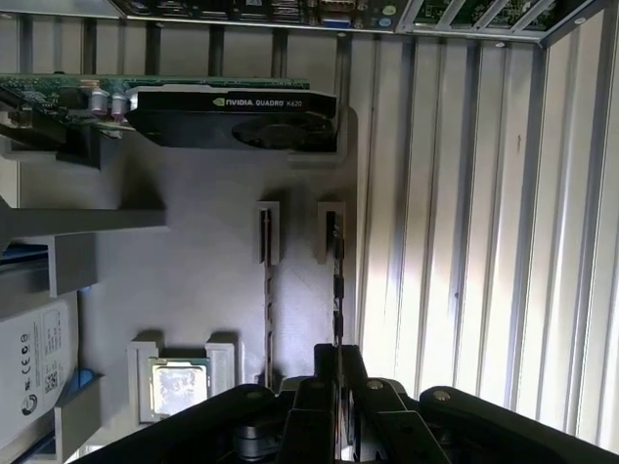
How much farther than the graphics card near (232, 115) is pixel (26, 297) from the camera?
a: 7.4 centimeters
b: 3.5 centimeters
b
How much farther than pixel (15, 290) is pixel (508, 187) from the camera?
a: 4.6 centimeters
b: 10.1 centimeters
a
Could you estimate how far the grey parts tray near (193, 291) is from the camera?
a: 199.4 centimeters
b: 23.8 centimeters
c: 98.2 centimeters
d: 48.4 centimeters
b
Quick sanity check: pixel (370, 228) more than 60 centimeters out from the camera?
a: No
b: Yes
a
